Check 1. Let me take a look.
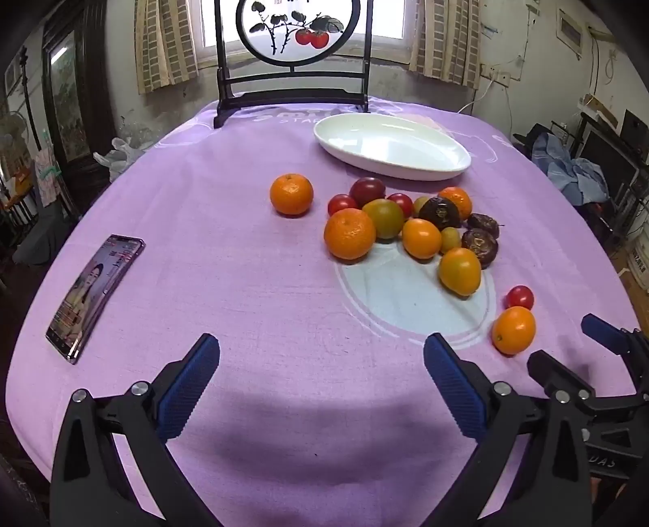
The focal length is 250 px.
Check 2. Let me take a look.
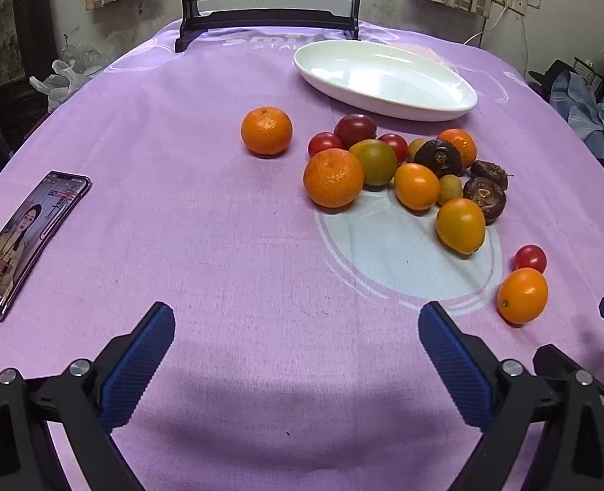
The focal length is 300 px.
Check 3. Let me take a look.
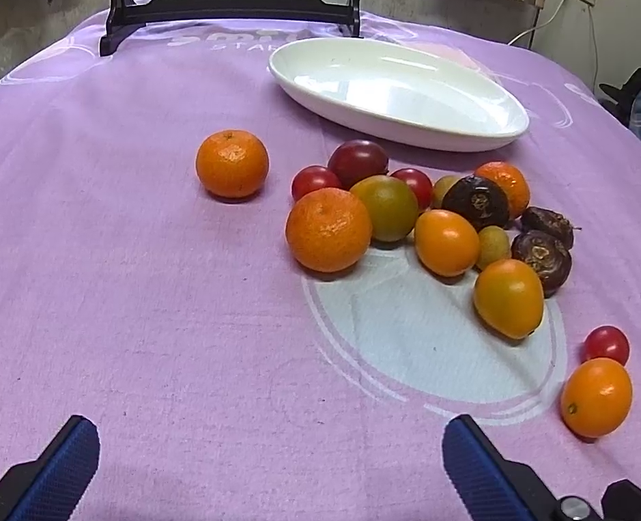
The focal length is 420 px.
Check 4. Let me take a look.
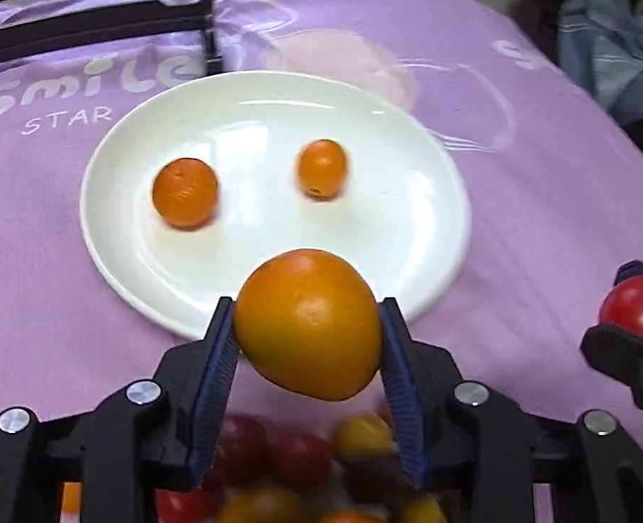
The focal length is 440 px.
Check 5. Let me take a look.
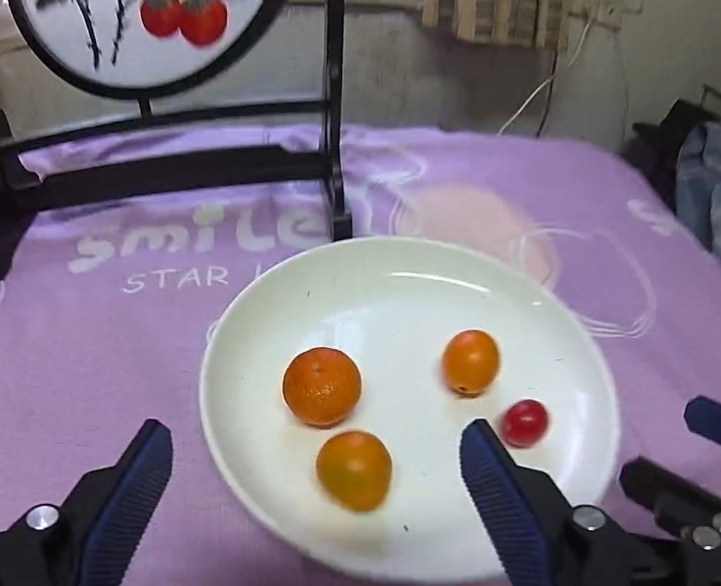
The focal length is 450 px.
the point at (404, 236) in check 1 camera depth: 0.22 m
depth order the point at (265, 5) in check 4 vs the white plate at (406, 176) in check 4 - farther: the point at (265, 5) in check 4
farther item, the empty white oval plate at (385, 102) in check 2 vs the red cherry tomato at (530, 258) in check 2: the empty white oval plate
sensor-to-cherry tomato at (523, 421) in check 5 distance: 0.24 m
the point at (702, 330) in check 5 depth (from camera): 0.34 m
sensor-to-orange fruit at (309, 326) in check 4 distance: 0.10 m
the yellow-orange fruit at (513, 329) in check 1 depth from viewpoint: 0.14 m
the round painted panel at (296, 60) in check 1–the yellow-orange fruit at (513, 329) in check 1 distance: 0.62 m
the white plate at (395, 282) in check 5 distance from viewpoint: 0.35 m
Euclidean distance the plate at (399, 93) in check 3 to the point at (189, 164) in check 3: 0.24 m
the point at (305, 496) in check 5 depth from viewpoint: 0.22 m
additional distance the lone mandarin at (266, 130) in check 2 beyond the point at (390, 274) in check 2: 0.05 m
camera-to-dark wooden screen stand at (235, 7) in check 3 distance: 0.52 m
